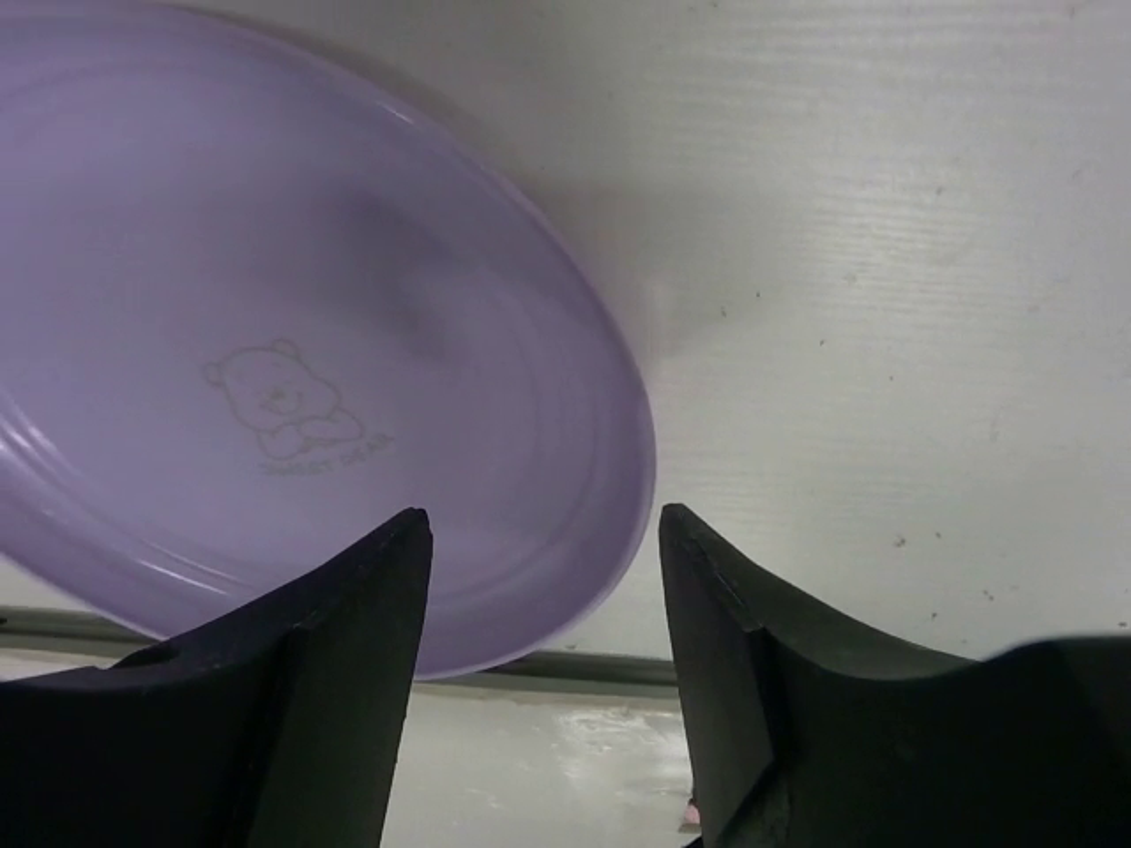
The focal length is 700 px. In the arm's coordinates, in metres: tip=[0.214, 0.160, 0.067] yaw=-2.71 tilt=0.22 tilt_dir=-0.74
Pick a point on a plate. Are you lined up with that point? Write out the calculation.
Plate: pixel (292, 325)
Going straight down, the gripper lands at: (562, 404)
Offset right in the image: about -0.066 m
Offset up in the image: about 0.022 m
Image right, in the arm's axes = (cos(yaw), sin(yaw)) = (cos(-2.71), sin(-2.71)) = (-0.908, -0.418)
Image up, in the arm's axes = (-sin(yaw), cos(yaw)) = (0.418, -0.908)
Move = offset right * image right + offset up * image up = -0.066 * (-0.908, -0.418) + 0.022 * (0.418, -0.908) = (0.069, 0.008) m
New position = tip + move = (0.214, 0.160) + (0.069, 0.008) = (0.283, 0.168) m
Length of the move = sqrt(0.069^2 + 0.008^2) = 0.069 m
Lined up (within 0.02 m)? 0.069 >= 0.02, so no
